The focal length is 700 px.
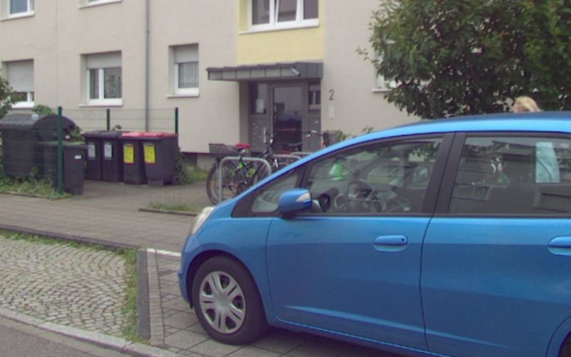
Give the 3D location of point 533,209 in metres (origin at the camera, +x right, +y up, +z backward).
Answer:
(1.51, -0.17, -4.53)

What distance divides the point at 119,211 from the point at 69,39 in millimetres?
10064

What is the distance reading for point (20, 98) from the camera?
18.4m

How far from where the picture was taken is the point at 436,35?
29.6ft

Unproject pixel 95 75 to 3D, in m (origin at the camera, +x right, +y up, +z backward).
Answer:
(-5.43, 2.87, -19.59)

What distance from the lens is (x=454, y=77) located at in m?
9.56

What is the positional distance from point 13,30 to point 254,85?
929cm

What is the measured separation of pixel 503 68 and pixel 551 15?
0.82 meters

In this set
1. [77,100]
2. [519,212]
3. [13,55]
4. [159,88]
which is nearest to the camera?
[519,212]

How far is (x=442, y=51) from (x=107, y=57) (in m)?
11.3

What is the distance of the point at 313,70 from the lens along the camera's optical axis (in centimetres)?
1436

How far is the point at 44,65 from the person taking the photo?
65.4 feet

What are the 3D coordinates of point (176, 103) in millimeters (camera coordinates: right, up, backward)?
(-2663, 1785, -16976)

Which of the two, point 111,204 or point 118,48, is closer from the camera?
point 111,204

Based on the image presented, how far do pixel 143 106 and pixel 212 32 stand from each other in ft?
9.44

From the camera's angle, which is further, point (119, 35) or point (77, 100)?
point (77, 100)

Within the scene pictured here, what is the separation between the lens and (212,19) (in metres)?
16.2

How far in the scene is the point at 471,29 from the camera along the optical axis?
32.1 feet

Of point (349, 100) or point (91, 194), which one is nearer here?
point (91, 194)

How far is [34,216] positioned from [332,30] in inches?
281

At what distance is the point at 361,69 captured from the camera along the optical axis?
14.1 metres

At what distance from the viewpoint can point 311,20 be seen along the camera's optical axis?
49.2ft

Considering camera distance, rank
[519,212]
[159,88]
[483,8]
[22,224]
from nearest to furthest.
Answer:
[519,212], [483,8], [22,224], [159,88]
